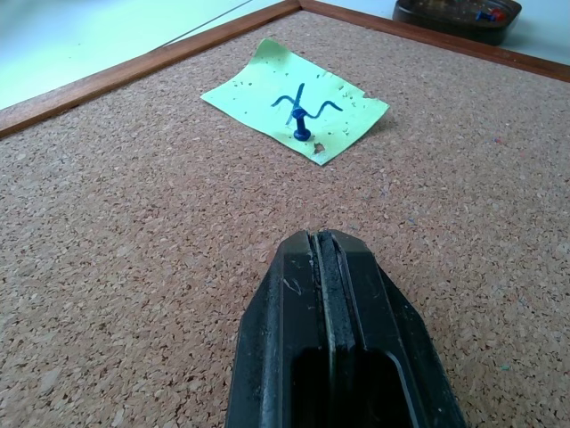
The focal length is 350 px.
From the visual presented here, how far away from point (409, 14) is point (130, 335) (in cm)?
29.4

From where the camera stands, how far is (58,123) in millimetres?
158

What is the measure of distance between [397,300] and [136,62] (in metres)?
0.19

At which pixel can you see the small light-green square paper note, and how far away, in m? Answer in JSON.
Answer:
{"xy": [294, 100], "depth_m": 0.173}

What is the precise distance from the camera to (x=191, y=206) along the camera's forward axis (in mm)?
125

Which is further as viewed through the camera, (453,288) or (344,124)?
(344,124)

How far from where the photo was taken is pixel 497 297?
0.339ft

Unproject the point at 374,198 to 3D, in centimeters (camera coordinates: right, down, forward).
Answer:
(3.3, -0.7, 13.0)

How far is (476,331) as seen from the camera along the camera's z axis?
0.10 metres

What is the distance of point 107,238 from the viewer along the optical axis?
11.4 cm

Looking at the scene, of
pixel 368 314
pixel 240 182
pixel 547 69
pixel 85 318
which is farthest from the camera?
pixel 547 69

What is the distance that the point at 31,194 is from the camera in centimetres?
12.7

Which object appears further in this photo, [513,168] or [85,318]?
[513,168]

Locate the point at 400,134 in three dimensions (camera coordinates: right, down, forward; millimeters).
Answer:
(52, -38, 158)

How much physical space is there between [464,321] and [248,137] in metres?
0.11

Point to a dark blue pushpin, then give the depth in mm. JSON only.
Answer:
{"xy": [303, 133], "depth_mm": 153}

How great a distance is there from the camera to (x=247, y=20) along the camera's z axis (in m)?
0.24

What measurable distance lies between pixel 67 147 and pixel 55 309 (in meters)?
0.08

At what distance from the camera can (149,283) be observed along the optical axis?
0.10 m
